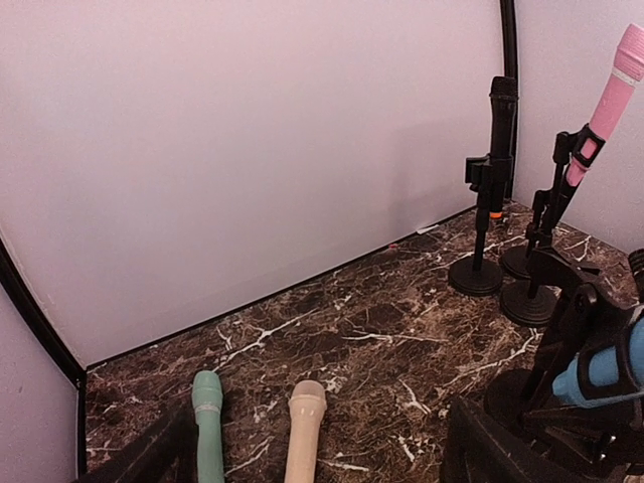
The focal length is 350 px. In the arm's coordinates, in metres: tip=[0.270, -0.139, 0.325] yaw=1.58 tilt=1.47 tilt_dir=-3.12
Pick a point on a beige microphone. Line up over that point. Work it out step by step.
Beige microphone: pixel (307, 403)
Where the gripper would land: below the picture
Error right in the picture ~ -0.050 m
Error up in the picture ~ 0.193 m
Picture right, in the arm's axes = (cos(yaw), sin(yaw)) = (cos(1.58), sin(1.58)) = (-0.009, 1.000)
Picture up, in the arm's axes = (-sin(yaw), cos(yaw)) = (-1.000, -0.009)
Move = error right * picture right + error up * picture up = -0.050 * (-0.009, 1.000) + 0.193 * (-1.000, -0.009) = (-0.193, -0.052) m
Target = tip + move = (0.270, -0.139) + (-0.193, -0.052) = (0.077, -0.191) m
Distance to move = sqrt((-0.193)**2 + (-0.052)**2) = 0.200 m
Lined up before moving (within 0.02 m)? 0.200 >= 0.02, so no
